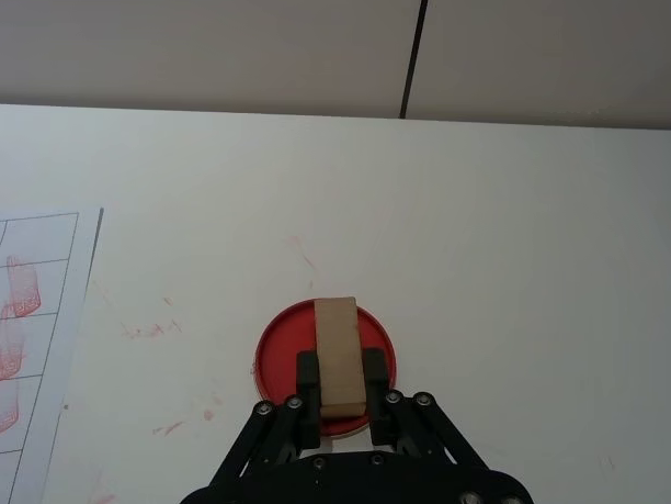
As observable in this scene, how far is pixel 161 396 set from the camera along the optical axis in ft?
0.657

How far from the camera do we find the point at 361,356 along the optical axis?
0.576ft

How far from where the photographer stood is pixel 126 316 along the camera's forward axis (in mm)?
223

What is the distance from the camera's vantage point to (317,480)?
10.5cm

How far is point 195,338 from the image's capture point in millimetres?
220

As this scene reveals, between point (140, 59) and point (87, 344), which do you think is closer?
point (87, 344)

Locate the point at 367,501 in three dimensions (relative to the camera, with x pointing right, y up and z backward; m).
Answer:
(0.007, -0.057, -0.099)

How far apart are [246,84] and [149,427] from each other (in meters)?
0.246

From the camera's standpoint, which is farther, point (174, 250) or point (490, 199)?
point (490, 199)

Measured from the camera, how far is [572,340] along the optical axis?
0.232 meters

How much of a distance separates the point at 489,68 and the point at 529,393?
0.754ft

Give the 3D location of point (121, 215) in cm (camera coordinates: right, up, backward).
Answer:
(-12.8, 2.2, -25.5)

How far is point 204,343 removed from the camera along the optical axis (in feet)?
0.719

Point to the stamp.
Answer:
(341, 369)

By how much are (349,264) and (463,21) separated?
0.599 ft

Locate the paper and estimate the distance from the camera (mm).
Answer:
(37, 331), 213 mm

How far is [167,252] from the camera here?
246 mm

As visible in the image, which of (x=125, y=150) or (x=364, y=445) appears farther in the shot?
(x=125, y=150)

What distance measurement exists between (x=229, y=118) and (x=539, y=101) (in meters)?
0.239
